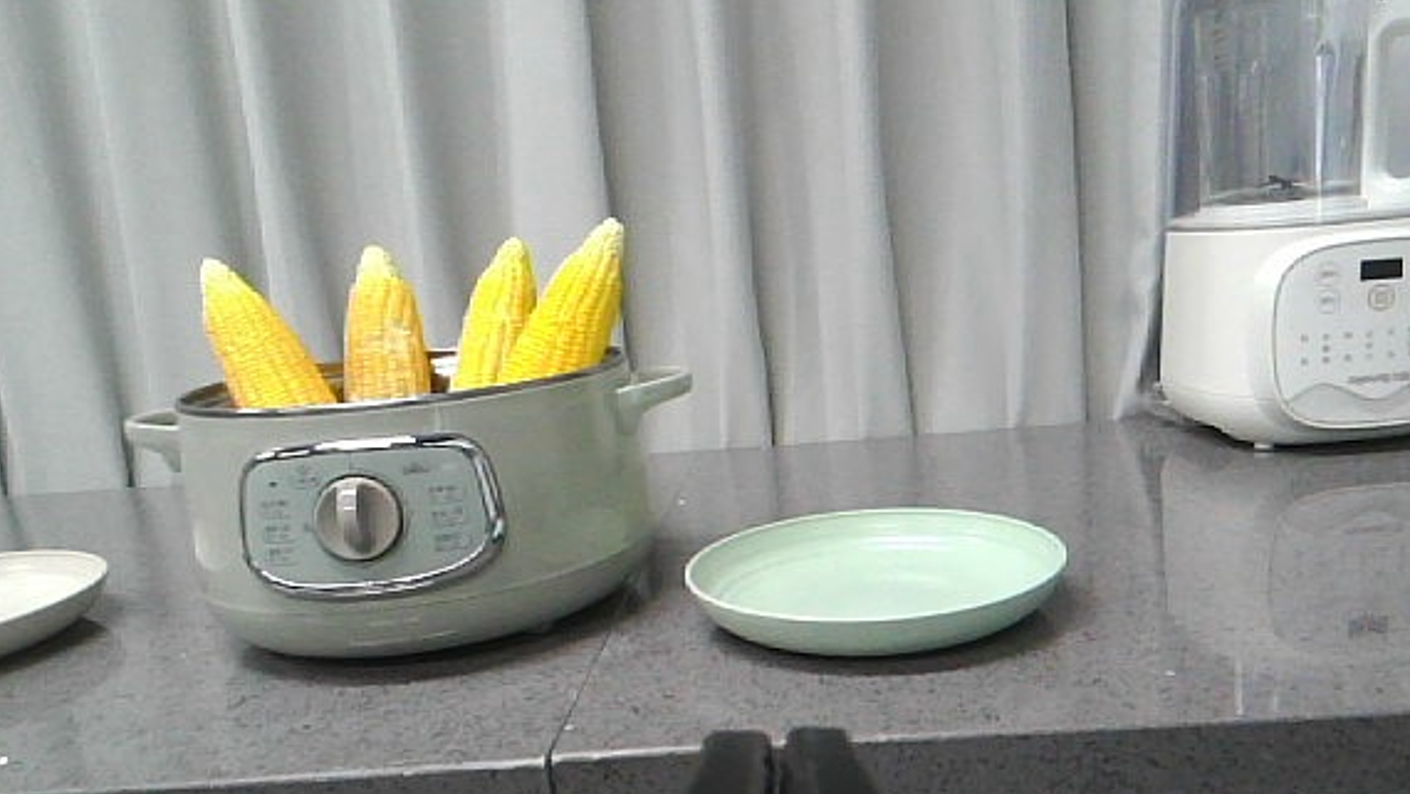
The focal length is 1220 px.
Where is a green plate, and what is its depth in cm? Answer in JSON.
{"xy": [879, 580], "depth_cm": 67.7}
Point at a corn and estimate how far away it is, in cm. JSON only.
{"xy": [411, 330], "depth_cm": 76.2}
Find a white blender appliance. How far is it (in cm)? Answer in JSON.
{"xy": [1322, 206], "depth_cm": 90.7}
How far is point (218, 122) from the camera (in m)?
1.09
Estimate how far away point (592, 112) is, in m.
1.06
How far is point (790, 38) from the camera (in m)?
1.06
